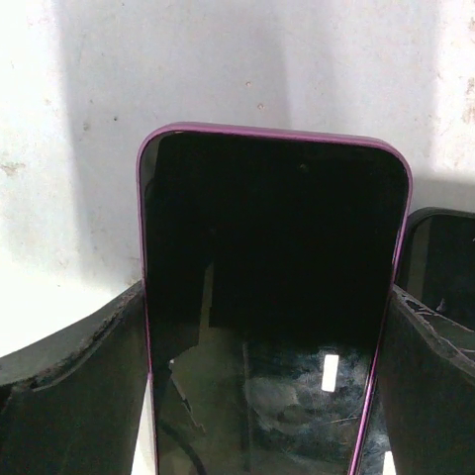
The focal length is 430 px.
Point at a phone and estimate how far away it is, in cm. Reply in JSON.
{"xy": [275, 205], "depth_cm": 12.1}
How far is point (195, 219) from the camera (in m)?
0.123
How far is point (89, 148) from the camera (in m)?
0.142
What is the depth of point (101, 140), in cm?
14.2
